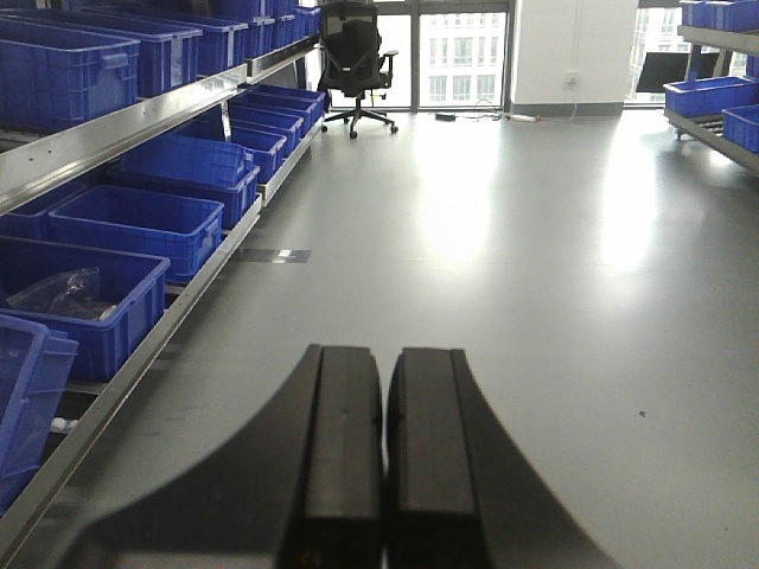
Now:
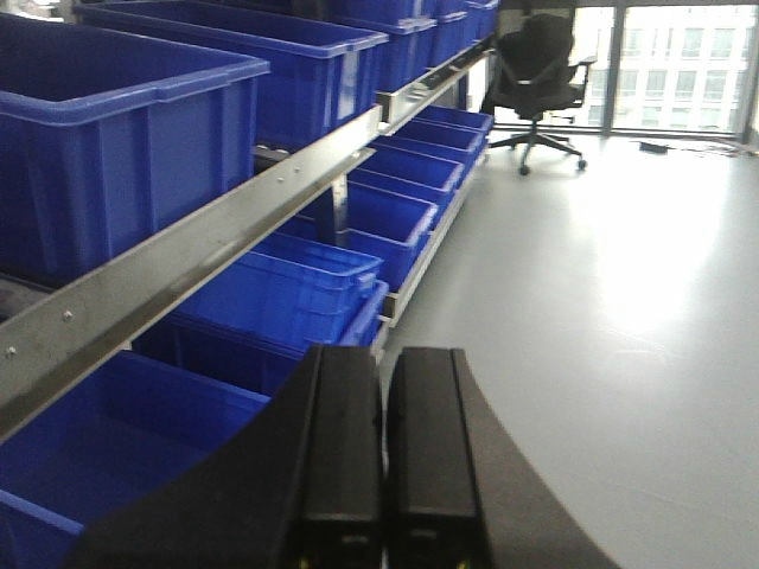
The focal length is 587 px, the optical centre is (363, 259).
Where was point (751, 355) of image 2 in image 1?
[680, 316]
